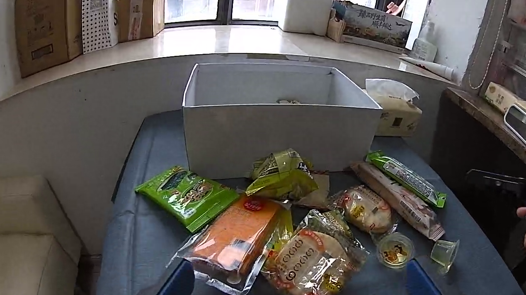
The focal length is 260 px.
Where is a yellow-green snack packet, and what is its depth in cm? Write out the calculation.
Location: (281, 176)
Edges: (245, 191), (310, 167)
Apparent size = sqrt((310 - 245)^2 + (191 - 167)^2) = 69 px
Real size: about 8.3 cm
Depth = focal length * real size / apparent size = 260 * 8.3 / 69 = 31.3 cm
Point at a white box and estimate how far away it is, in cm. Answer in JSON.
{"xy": [235, 122], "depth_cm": 31.0}
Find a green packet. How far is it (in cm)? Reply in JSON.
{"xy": [194, 198], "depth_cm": 28.7}
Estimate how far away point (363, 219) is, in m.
0.321
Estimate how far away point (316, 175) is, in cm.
38.2
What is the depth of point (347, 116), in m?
0.352
